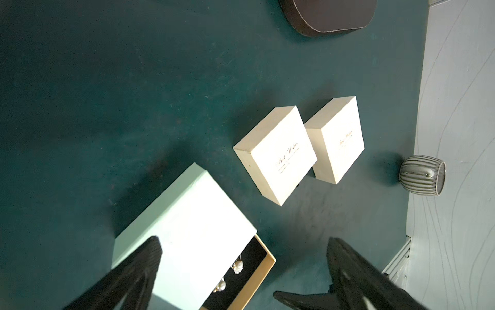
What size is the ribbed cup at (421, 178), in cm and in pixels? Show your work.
True size ≈ 9.6 cm
Edges: (419, 194), (425, 155)
Size in pixels = √((425 - 419)² + (194 - 155)²) = 39 px
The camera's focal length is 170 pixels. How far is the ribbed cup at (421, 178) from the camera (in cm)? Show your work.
Distance from the camera = focal length · true size / size in pixels = 170 · 9.6 / 39 = 41.8 cm
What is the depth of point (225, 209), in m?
0.16
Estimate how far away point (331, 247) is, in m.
0.09
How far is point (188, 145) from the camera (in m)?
0.17
